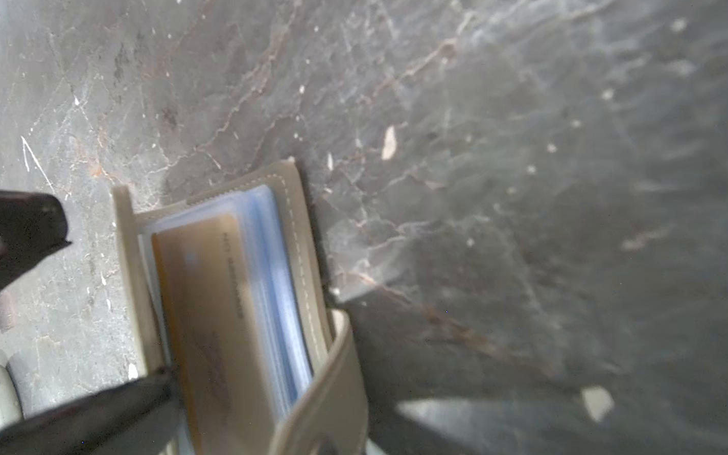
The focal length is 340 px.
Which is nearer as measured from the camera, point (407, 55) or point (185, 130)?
point (407, 55)

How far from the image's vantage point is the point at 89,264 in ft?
0.632

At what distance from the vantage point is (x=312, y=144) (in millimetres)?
93

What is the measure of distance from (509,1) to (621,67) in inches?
0.85

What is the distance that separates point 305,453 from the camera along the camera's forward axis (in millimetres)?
62

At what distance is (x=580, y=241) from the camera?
0.065 meters

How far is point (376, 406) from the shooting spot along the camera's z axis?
3.75 inches

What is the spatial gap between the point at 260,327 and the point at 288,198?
1.38 inches

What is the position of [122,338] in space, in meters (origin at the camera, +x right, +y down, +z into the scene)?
(-0.134, 0.057, 0.180)

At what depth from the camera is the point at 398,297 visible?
3.39 inches

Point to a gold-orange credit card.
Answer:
(200, 333)

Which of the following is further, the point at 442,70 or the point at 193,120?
the point at 193,120

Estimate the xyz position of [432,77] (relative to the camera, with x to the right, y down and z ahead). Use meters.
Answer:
(0.014, -0.030, 0.073)

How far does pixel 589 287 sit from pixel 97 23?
207mm

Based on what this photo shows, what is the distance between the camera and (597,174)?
0.062 metres

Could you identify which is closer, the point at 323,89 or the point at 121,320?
the point at 323,89

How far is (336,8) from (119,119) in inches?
4.92

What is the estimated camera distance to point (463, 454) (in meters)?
0.084
